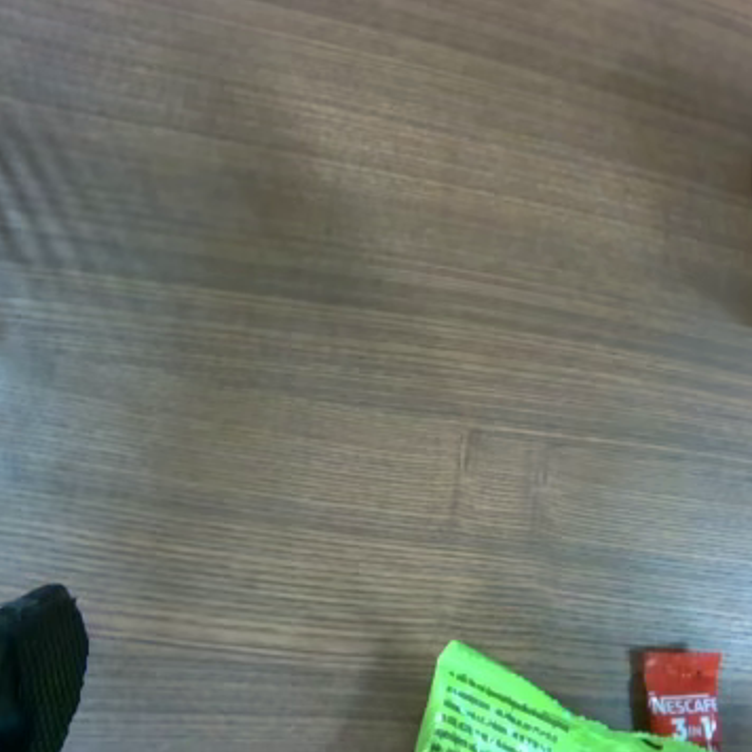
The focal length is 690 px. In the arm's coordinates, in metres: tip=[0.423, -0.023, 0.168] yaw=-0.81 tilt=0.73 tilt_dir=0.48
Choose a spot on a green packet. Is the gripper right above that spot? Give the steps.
Green packet: pixel (495, 717)
Spot straight below the gripper: (312, 574)
Offset right in the picture ≈ 0.064 m
Offset up in the picture ≈ -0.049 m
Picture right, in the arm's axes = (cos(yaw), sin(yaw)) = (cos(-0.81), sin(-0.81)) = (0.689, -0.724)
Picture up, in the arm's axes = (-sin(yaw), cos(yaw)) = (0.724, 0.689)
Move = offset right × picture right + offset up × picture up = 0.064 × (0.689, -0.724) + (-0.049) × (0.724, 0.689) = (0.009, -0.080) m
New position = tip + move = (0.423, -0.023) + (0.009, -0.080) = (0.432, -0.103) m
Distance to move = √(0.009² + (-0.080)²) = 0.081 m
Lined up (within 0.02 m)? 0.081 ≥ 0.02, so no
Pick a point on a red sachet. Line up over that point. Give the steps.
Red sachet: pixel (677, 672)
Spot straight below the gripper: (312, 574)
Offset right in the picture ≈ 0.154 m
Offset up in the picture ≈ -0.040 m
Picture right, in the arm's axes = (cos(yaw), sin(yaw)) = (cos(-0.81), sin(-0.81)) = (0.689, -0.724)
Picture up, in the arm's axes = (-sin(yaw), cos(yaw)) = (0.724, 0.689)
Move = offset right × picture right + offset up × picture up = 0.154 × (0.689, -0.724) + (-0.040) × (0.724, 0.689) = (0.077, -0.139) m
New position = tip + move = (0.423, -0.023) + (0.077, -0.139) = (0.500, -0.162) m
Distance to move = √(0.077² + (-0.139)²) = 0.159 m
Lined up already (within 0.02 m)? 0.159 ≥ 0.02, so no
